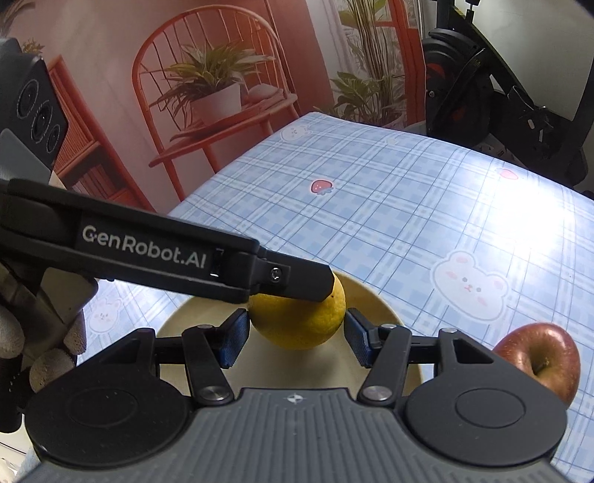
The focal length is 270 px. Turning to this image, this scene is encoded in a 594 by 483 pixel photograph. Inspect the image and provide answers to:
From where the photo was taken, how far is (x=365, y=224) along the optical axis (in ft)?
0.830

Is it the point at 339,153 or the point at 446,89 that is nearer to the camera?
the point at 339,153

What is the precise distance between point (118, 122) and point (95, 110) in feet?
0.259

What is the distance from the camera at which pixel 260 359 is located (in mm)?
176

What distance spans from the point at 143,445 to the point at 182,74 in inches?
29.67

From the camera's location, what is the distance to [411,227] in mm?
235

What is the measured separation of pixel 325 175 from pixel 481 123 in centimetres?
84.9

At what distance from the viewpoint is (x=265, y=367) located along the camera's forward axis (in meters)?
0.172

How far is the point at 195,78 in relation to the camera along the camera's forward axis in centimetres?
59.1

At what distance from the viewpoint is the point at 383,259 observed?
22.3cm

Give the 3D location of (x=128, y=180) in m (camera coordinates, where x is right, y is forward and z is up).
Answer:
(-0.467, 0.686, 0.182)

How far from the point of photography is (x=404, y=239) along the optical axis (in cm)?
22.9

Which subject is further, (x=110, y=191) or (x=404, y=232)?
(x=110, y=191)

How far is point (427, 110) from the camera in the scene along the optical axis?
0.923 metres

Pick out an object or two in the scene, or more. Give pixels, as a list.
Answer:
- red apple (538, 357)
- cream plate (375, 305)

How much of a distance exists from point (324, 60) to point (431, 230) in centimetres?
68.3

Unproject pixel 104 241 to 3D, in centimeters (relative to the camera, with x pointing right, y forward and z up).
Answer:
(-5.2, 6.5, 0.1)

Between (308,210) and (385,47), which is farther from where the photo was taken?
(385,47)
